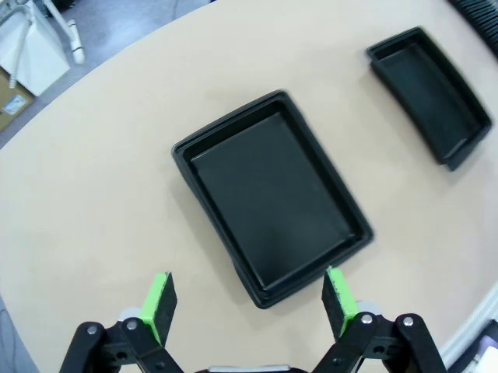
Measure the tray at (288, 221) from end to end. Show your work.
Real size ≈ 18.7 cm
Edge pixels: (225, 117), (319, 277)
Size in pixels = √((319 − 225)² + (277 − 117)²) = 186 px
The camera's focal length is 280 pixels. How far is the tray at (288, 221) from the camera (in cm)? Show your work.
Distance = focal length × real size / size in pixels = 280 × 18.7 / 186 = 28.2 cm
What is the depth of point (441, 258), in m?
0.290
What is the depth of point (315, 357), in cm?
27.2
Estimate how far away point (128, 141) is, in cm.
31.3
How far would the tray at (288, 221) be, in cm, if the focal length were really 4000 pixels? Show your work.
Distance = focal length × real size / size in pixels = 4000 × 18.7 / 186 = 402.2 cm
